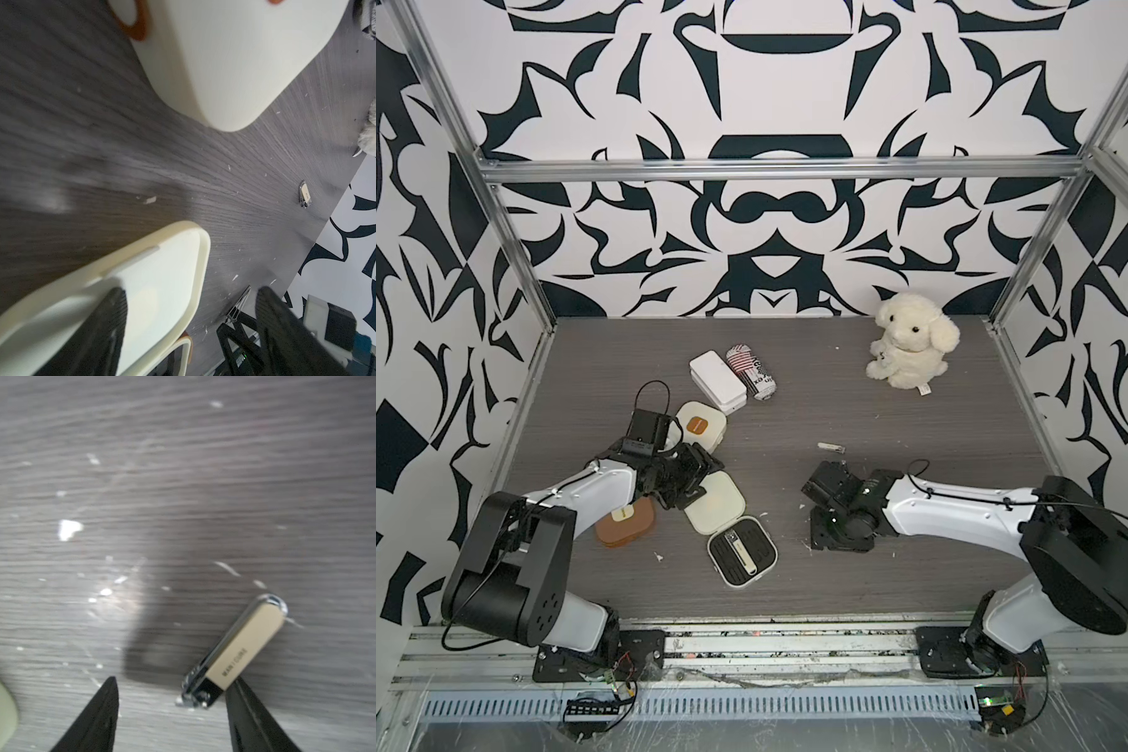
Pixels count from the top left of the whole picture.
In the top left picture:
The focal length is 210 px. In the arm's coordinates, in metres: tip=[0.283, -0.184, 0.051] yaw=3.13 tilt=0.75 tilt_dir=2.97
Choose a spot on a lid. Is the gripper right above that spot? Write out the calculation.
Lid: at (157, 260)
Spot straight below the gripper: (158, 267)
Gap right in the image ~ 0.000 m
Gap up in the image ~ 0.005 m
Image right, in the arm's axes = (cos(yaw), sin(yaw)) = (cos(3.13), sin(3.13)) = (-1.000, 0.012)
Image up, in the arm's axes = (-sin(yaw), cos(yaw)) = (-0.012, -1.000)
Move = gap right * image right + gap up * image up = 0.000 * (-1.000, 0.012) + 0.005 * (-0.012, -1.000) = (0.000, -0.005) m
New position = tip + move = (0.283, -0.184) + (0.000, -0.005) = (0.283, -0.189) m
Length of the move = sqrt(0.000**2 + (-0.005)**2) = 0.005 m
Lined up (within 0.02 m)? 0.005 < 0.02, so yes
